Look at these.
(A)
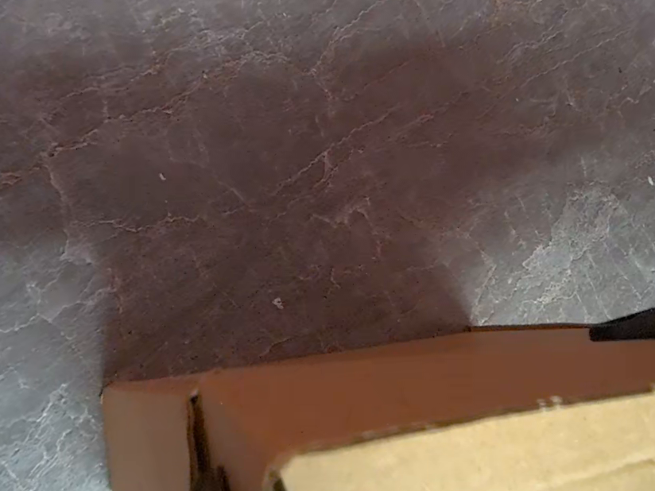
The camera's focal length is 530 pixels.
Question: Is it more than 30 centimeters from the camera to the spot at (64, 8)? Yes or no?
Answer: No.

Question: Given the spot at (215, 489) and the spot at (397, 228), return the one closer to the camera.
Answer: The spot at (215, 489).

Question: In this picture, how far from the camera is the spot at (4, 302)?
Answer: 20.5 centimeters.

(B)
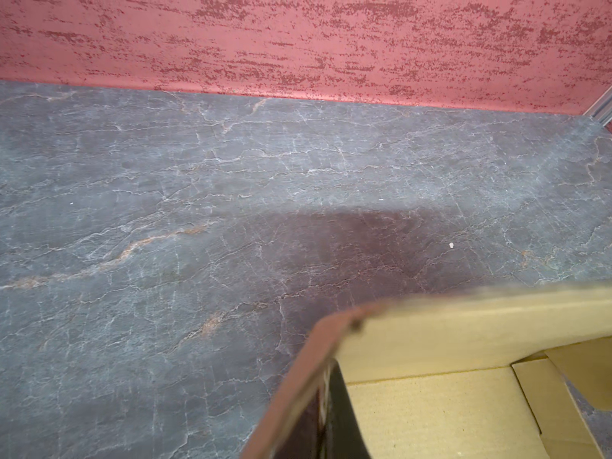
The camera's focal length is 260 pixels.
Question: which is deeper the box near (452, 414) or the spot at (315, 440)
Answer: The box near (452, 414).

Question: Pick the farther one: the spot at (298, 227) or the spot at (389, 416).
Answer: The spot at (298, 227).

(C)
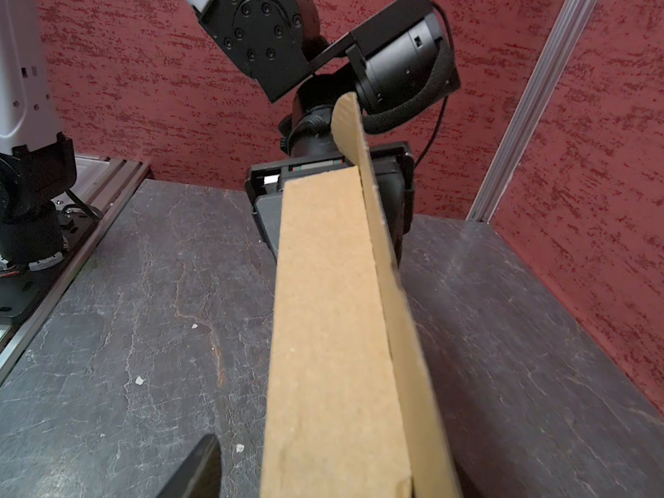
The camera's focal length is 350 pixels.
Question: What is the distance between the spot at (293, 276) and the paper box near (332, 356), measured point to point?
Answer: 3.4 centimeters.

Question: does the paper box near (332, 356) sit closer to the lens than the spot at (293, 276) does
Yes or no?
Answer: Yes.

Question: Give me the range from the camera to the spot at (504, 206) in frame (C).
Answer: 79.1 centimeters.

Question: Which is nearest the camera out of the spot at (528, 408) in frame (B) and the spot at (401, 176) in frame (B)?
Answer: The spot at (528, 408) in frame (B).

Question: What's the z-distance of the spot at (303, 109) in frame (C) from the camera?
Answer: 25.3 centimeters.

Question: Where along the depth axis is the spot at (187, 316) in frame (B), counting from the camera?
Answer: 23.7 centimeters.

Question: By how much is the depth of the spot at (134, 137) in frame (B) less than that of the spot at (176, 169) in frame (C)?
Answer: 33.9 centimeters.

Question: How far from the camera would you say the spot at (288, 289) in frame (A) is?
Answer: 26.9 centimeters.

